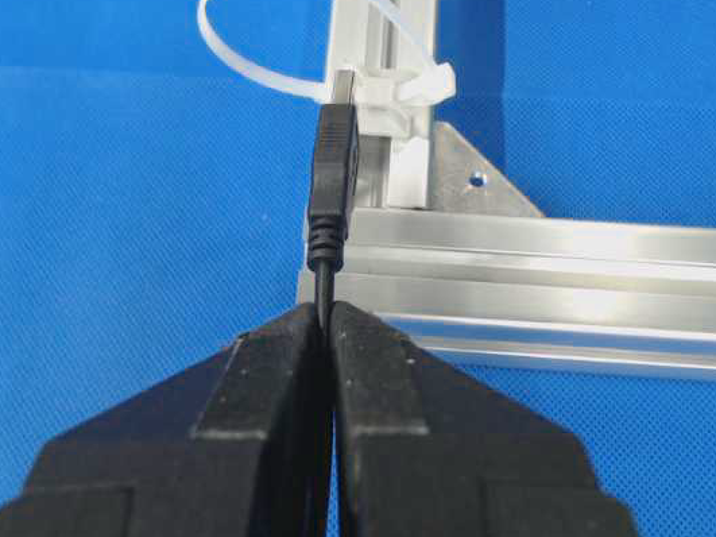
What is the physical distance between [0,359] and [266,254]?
2.95 inches

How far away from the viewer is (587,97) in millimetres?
263

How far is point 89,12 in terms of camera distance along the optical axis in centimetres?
27.8

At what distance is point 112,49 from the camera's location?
27.1cm

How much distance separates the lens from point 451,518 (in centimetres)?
7.1

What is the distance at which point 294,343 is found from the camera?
0.401ft

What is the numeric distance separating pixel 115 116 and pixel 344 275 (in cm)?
9.9

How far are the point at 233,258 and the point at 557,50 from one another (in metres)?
0.119

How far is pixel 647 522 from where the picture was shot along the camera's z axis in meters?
0.208

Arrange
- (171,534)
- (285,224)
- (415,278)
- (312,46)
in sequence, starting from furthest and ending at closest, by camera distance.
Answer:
(312,46), (285,224), (415,278), (171,534)

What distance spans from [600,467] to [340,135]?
0.106 meters

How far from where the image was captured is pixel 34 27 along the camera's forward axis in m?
0.275

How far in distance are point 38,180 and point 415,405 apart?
0.189 metres

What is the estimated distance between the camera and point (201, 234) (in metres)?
0.242

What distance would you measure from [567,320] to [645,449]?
4.3 centimetres

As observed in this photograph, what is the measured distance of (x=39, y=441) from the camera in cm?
21.6

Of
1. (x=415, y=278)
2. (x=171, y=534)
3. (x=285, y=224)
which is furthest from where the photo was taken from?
(x=285, y=224)

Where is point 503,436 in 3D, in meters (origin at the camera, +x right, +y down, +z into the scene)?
(0.014, 0.016, 0.083)

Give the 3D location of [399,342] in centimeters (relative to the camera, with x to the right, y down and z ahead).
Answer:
(0.6, 1.0, 12.2)

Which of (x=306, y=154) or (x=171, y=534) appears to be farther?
(x=306, y=154)

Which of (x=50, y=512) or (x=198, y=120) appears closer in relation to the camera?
(x=50, y=512)

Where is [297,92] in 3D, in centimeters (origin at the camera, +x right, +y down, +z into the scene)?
(-1.5, -4.4, 21.9)
